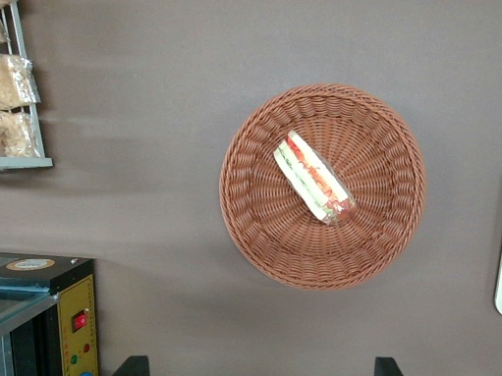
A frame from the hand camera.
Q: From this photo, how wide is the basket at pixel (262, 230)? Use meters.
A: 0.292 meters
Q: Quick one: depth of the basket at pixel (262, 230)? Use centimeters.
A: 59.9 centimeters
